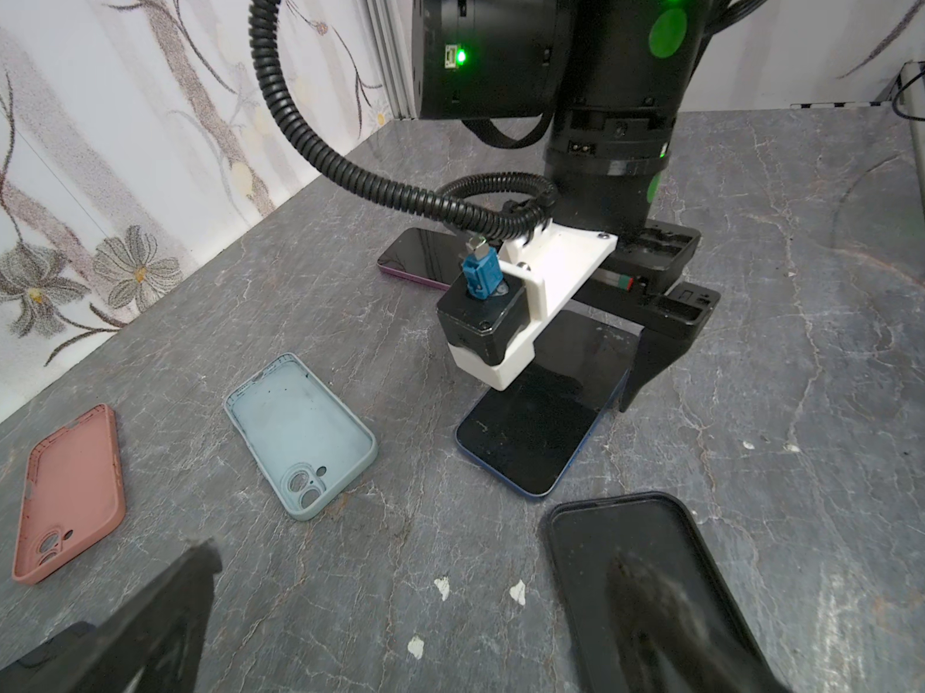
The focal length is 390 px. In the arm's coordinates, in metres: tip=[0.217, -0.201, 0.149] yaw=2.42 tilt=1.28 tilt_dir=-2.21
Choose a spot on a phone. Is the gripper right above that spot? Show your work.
Phone: at (424, 255)
Where the gripper would land: (480, 671)
Error right in the picture ≈ -0.012 m
Error up in the picture ≈ 0.332 m
Picture right, in the arm's axes = (cos(yaw), sin(yaw)) = (cos(2.42), sin(2.42)) = (-0.751, 0.661)
Picture up, in the arm's axes = (-sin(yaw), cos(yaw)) = (-0.661, -0.751)
Move = error right × picture right + error up × picture up = -0.012 × (-0.751, 0.661) + 0.332 × (-0.661, -0.751) = (-0.210, -0.257) m
Goal = tip + move = (0.217, -0.201) + (-0.210, -0.257) = (0.007, -0.458) m
Length of the move = √((-0.210)² + (-0.257)²) = 0.332 m
Lined up (within 0.02 m)? 0.332 ≥ 0.02, so no
